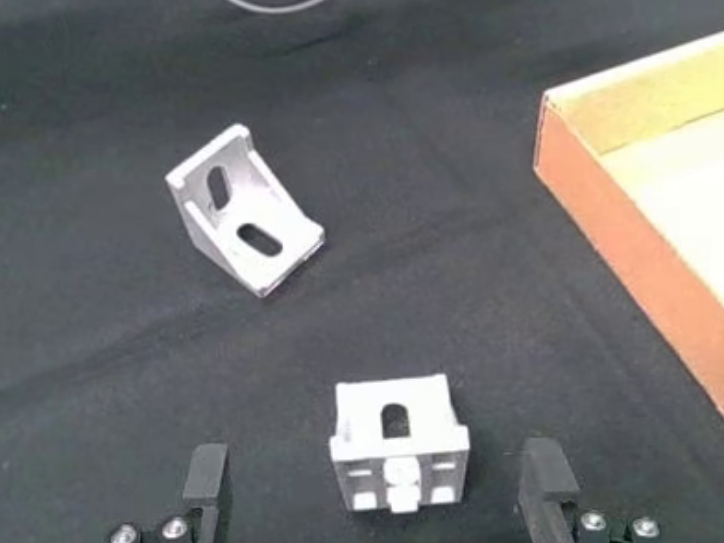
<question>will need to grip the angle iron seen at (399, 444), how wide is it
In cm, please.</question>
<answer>around 3.5 centimeters</answer>
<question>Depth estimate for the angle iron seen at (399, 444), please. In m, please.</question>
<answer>around 0.183 meters</answer>
